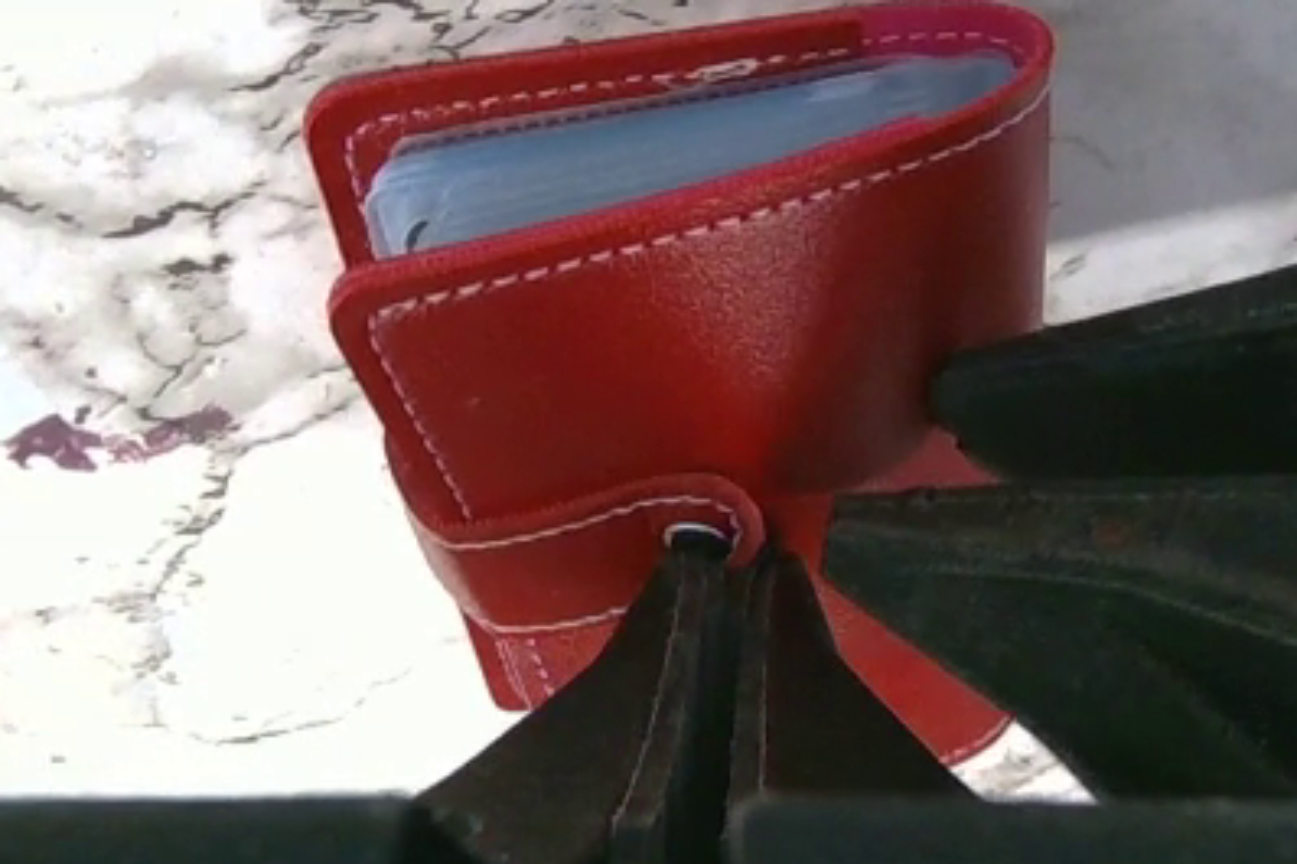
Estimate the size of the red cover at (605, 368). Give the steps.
Real size ≈ 7.0 cm
Edges: (368, 400), (1037, 310)
Apparent size = √((1037 - 368)² + (400 - 310)²) = 675 px
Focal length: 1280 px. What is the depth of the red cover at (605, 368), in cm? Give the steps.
Distance from the camera = focal length × real size / apparent size = 1280 × 7.0 / 675 = 13.3 cm
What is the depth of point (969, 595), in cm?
11.2
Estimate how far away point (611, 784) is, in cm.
8.0
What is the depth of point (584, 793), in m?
0.078
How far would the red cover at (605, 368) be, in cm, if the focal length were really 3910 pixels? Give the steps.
Distance from the camera = focal length × real size / apparent size = 3910 × 7.0 / 675 = 40.5 cm
